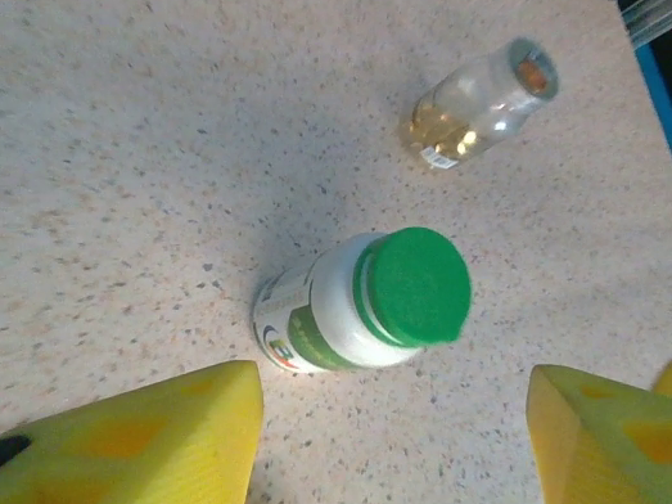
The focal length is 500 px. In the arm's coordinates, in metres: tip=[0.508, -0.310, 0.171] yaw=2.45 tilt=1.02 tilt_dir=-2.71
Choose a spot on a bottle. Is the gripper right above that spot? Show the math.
Bottle: pixel (382, 297)
Going straight down, the gripper lands at: (185, 404)
Gap right in the image ≈ 0.029 m
Gap up in the image ≈ 0.031 m
Image right, in the arm's axes = (cos(yaw), sin(yaw)) = (cos(2.45), sin(2.45)) = (-0.770, 0.638)
Image up, in the arm's axes = (-sin(yaw), cos(yaw)) = (-0.638, -0.770)
Move = gap right × image right + gap up × image up = 0.029 × (-0.770, 0.638) + 0.031 × (-0.638, -0.770) = (-0.042, -0.005) m
New position = tip + move = (0.508, -0.310) + (-0.042, -0.005) = (0.466, -0.315) m
Length of the move = √((-0.042)² + (-0.005)²) = 0.042 m
Lined up (within 0.02 m)? 0.042 ≥ 0.02, so no
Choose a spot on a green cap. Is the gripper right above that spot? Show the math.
Green cap: pixel (416, 278)
Going straight down, the gripper lands at: (185, 404)
Gap right in the image ≈ 0.042 m
Gap up in the image ≈ 0.039 m
Image right, in the arm's axes = (cos(yaw), sin(yaw)) = (cos(2.45), sin(2.45)) = (-0.770, 0.638)
Image up, in the arm's axes = (-sin(yaw), cos(yaw)) = (-0.638, -0.770)
Move = gap right × image right + gap up × image up = 0.042 × (-0.770, 0.638) + 0.039 × (-0.638, -0.770) = (-0.057, -0.003) m
New position = tip + move = (0.508, -0.310) + (-0.057, -0.003) = (0.451, -0.313) m
Length of the move = √((-0.057)² + (-0.003)²) = 0.057 m
Lined up (within 0.02 m)? 0.057 ≥ 0.02, so no
